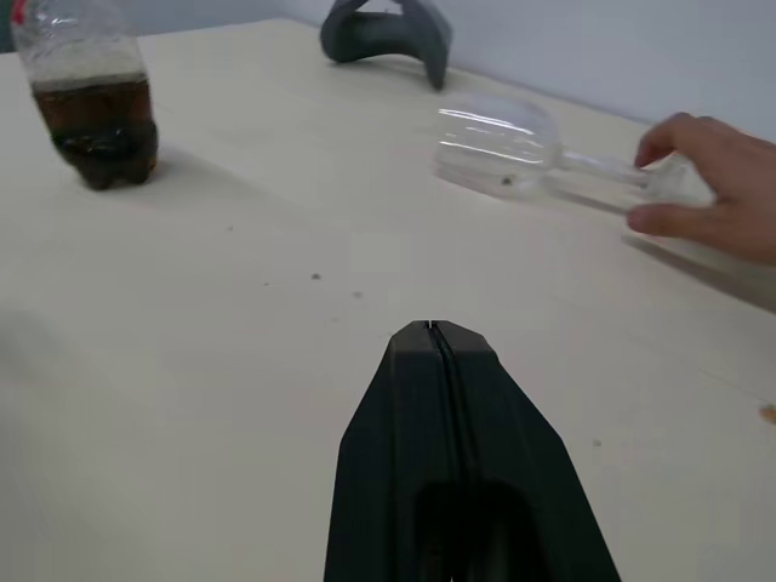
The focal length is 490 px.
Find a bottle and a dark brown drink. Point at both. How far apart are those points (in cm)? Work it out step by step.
Bottle: at (81, 61), depth ≈ 28.1 cm
Dark brown drink: at (98, 118), depth ≈ 29.9 cm
Offset across the image ≈ 2.7 cm
Depth offset = 29.9 − 28.1 = 1.8 cm
Straight-line distance = √(offset across the image² + depth offset²) = √(2.7² + 1.8²) = 3.2 cm
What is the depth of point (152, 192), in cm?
33.0
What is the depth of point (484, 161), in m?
0.379
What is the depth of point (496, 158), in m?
0.376
